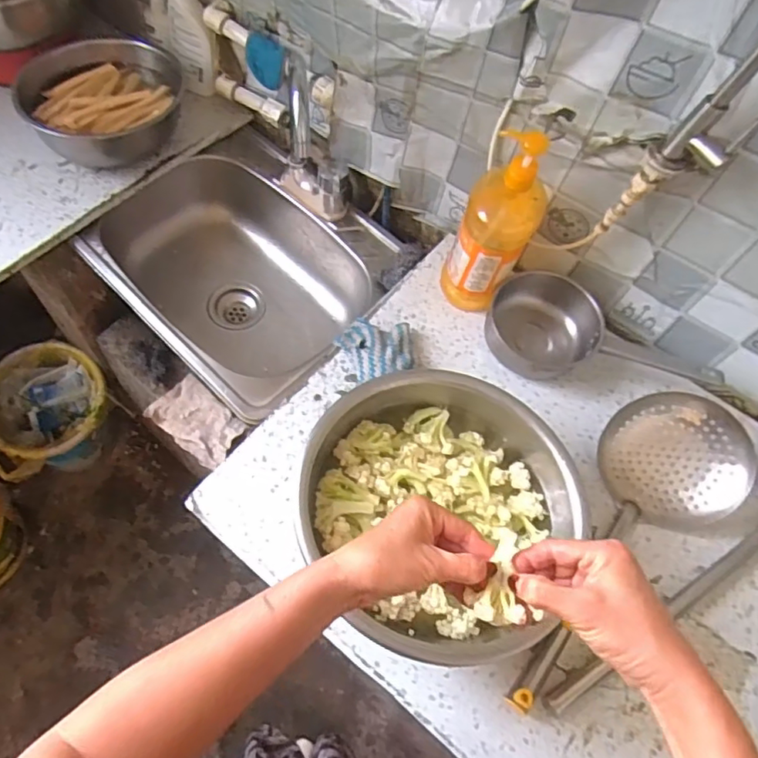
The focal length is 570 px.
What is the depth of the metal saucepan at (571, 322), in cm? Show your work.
Opposite edges: (499, 363), (698, 369)
Actual span ≈ 28.4 cm
Apparent span = √((698 − 499)² + (369 − 363)²) = 199 px
Depth = focal length × actual span ÷ apparent span = 570 × 28.4 ÷ 199 = 81.3 cm
